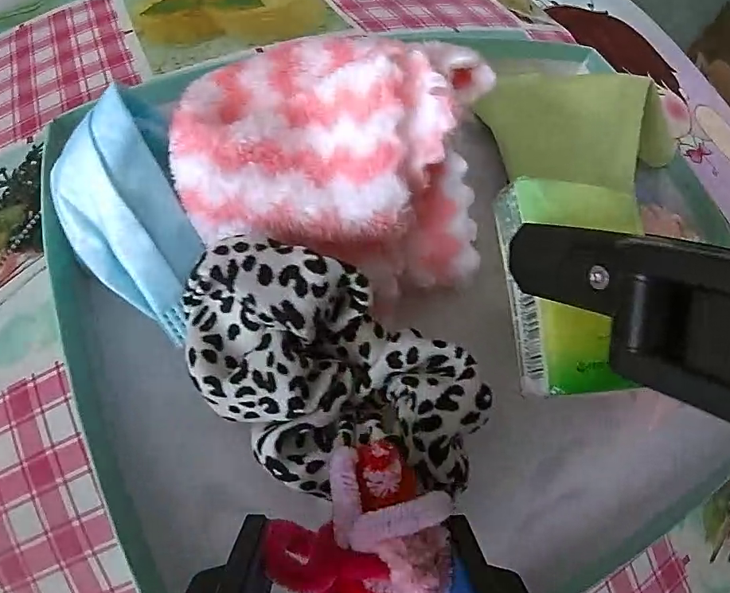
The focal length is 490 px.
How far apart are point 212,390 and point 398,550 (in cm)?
6.3

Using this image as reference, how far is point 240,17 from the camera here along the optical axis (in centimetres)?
24.7

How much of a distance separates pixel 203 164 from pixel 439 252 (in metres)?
0.072

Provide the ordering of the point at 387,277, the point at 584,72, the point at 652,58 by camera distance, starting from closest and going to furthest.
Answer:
the point at 387,277
the point at 584,72
the point at 652,58

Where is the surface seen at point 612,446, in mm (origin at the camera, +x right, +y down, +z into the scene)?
(100, 55, 171)

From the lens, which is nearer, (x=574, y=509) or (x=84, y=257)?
(x=84, y=257)

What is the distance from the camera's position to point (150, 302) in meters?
0.130

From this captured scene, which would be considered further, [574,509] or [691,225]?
[691,225]

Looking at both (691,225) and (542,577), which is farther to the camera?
(691,225)

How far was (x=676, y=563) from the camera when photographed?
15.6cm

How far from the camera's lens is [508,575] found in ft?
0.271

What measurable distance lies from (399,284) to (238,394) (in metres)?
0.061

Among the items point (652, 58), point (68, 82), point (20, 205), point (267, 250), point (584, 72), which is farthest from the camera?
point (652, 58)

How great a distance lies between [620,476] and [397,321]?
0.357ft

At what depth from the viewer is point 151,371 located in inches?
5.99

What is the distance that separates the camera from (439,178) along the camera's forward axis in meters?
0.128

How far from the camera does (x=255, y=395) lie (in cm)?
12.0

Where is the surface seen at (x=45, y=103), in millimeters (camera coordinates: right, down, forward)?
(-160, -111, 201)

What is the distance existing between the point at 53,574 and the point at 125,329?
8.9cm

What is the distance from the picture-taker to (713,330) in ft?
0.159

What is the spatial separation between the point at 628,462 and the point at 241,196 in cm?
17.2

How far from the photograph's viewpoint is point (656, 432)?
0.178 m

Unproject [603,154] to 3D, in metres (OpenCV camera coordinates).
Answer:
(0.098, -0.064, 0.182)
